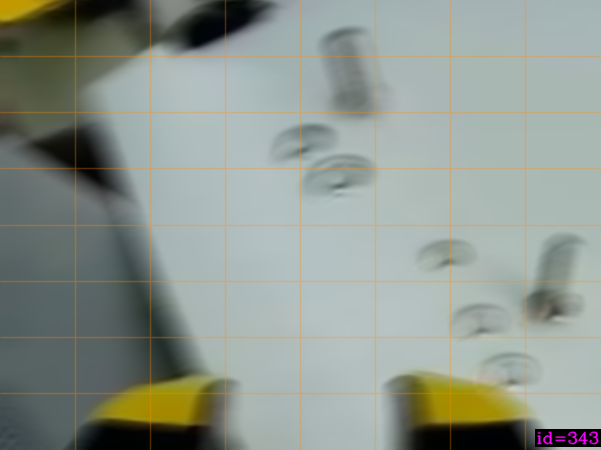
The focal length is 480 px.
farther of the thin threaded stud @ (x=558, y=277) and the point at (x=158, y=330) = the point at (x=158, y=330)
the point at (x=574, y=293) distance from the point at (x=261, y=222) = 8 in
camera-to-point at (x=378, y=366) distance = 9 in
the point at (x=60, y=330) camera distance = 9 in
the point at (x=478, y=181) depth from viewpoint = 11 in
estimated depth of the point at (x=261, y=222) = 13 in
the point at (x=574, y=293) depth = 9 in
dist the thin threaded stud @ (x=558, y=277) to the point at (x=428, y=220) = 4 in
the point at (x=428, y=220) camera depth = 11 in
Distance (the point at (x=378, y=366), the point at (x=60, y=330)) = 7 in
